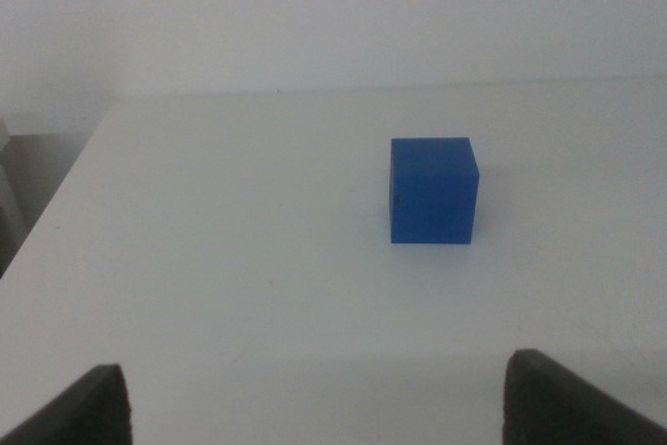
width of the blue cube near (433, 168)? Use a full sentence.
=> The blue cube near (433, 168) is approximately 0.048m in width.
